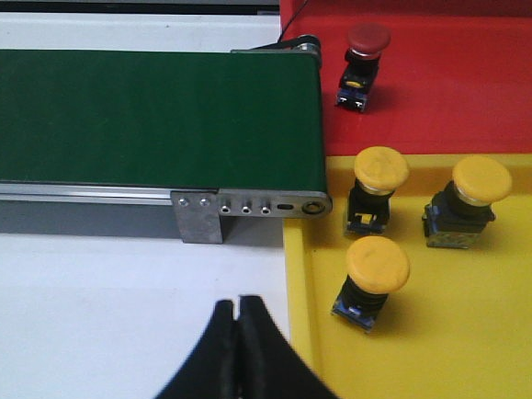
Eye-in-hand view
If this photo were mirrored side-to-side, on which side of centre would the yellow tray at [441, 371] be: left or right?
left
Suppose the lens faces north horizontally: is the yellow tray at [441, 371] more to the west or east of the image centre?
east
